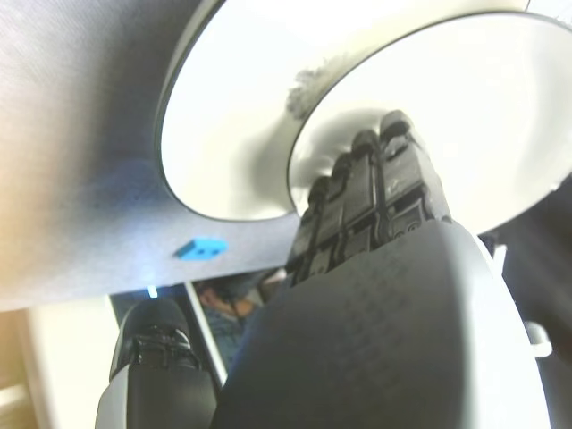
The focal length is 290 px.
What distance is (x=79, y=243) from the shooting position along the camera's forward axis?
18.3 cm

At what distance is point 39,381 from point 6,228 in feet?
1.49

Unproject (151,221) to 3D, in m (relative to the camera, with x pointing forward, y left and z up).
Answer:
(0.199, 0.104, 0.005)

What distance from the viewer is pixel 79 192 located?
0.14 metres

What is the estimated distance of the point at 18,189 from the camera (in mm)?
126

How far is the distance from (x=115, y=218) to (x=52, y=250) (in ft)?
0.14

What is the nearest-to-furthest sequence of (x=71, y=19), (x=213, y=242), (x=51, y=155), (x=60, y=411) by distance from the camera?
(x=71, y=19), (x=51, y=155), (x=213, y=242), (x=60, y=411)

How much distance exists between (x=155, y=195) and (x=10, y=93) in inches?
3.45

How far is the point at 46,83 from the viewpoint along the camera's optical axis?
95 mm

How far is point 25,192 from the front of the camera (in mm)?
129

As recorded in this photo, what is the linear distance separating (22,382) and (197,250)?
48.5cm

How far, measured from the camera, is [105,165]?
0.453ft

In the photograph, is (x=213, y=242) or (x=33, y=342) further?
(x=33, y=342)

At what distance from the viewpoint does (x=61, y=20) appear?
0.270 ft

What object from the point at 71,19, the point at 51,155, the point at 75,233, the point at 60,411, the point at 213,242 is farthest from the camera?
the point at 60,411

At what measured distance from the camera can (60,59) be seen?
0.299 ft

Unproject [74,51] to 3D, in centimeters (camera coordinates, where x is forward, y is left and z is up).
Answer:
(9.1, 7.3, 5.6)

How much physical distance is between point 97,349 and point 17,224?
409 mm

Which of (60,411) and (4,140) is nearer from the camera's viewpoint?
(4,140)

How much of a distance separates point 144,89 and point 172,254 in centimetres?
17.6

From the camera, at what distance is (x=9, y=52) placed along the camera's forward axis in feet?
0.27

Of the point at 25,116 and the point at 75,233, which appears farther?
the point at 75,233

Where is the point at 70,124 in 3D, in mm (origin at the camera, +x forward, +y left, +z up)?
(112, 91, 40)
